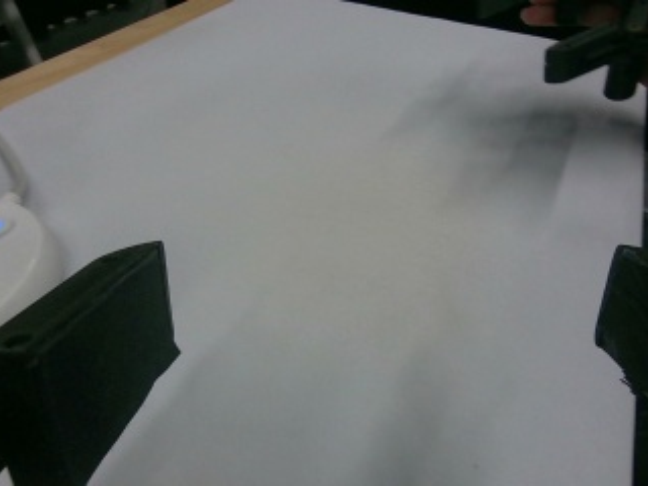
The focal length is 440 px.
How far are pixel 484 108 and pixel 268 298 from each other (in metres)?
0.28

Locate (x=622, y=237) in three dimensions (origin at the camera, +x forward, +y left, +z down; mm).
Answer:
(274, -193, -3)

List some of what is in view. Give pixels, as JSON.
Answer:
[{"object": "white cable", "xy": [1, 152]}]

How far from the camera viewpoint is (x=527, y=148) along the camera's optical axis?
34.5 cm

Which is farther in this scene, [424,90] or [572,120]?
[424,90]

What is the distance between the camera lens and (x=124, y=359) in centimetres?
7.6

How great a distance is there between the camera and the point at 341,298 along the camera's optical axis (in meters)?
0.24

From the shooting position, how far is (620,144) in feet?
1.14

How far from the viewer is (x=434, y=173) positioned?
1.059ft

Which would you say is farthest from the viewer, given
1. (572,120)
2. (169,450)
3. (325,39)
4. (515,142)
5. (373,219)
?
(325,39)

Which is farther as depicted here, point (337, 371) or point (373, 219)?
point (373, 219)

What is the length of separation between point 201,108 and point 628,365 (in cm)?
37.7

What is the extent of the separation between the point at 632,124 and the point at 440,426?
335 millimetres

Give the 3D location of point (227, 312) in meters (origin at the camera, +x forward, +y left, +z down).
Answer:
(0.237, 0.051, 0.037)

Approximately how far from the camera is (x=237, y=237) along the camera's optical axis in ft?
0.91

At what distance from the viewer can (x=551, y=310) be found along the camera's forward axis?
0.24m

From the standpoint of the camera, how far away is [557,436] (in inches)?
7.43

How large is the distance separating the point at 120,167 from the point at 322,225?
0.16m
